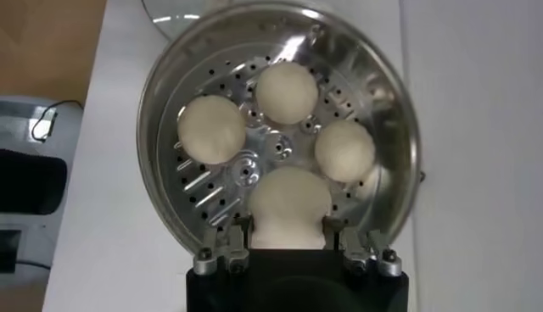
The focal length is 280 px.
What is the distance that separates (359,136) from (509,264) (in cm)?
50.1

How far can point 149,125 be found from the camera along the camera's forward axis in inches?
10.16

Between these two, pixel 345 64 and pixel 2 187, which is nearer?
pixel 345 64

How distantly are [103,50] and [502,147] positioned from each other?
2.703 feet

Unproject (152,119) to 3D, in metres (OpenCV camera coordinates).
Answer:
(-0.117, -0.038, 0.267)

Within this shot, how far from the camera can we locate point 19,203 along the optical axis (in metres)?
0.770

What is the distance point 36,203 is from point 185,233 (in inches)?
31.97

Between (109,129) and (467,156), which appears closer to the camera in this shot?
(109,129)

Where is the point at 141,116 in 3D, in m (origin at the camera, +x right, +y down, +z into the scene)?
(-0.118, -0.038, 0.248)

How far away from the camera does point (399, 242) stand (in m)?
0.521

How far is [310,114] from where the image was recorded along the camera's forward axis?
36.6cm

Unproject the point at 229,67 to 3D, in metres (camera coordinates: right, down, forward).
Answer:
(-0.056, -0.115, 0.350)

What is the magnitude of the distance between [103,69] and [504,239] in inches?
32.38

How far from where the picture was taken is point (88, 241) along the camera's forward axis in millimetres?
406

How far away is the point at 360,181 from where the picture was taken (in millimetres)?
358

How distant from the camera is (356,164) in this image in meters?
0.329

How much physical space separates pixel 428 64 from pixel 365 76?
14.45 inches

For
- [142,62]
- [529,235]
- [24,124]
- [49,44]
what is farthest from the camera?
[49,44]

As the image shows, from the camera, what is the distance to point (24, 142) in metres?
0.887

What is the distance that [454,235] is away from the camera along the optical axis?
54.5cm

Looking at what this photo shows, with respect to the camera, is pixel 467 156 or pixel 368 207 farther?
pixel 467 156

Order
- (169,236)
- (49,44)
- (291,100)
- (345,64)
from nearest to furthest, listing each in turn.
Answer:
(291,100)
(345,64)
(169,236)
(49,44)

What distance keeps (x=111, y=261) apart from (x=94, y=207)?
84 mm
